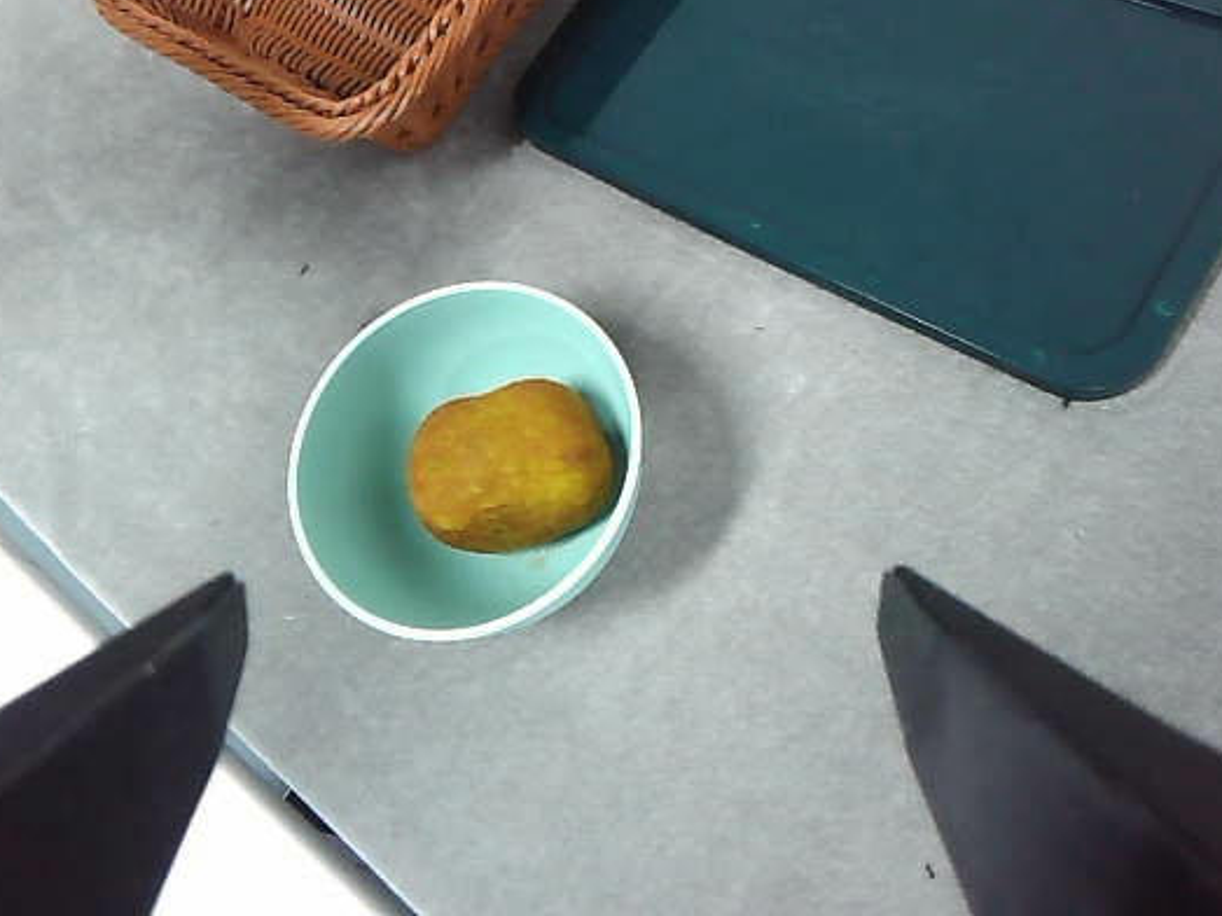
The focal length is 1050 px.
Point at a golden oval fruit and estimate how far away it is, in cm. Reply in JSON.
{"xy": [515, 468], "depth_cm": 34.1}
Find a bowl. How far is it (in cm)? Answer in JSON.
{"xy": [337, 536], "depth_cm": 36.7}
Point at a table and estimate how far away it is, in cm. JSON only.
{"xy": [103, 237], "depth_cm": 49.3}
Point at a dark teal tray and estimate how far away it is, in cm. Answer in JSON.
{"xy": [917, 110], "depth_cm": 39.7}
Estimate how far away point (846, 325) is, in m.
0.375
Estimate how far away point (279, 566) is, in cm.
40.1
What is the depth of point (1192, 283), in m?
0.342
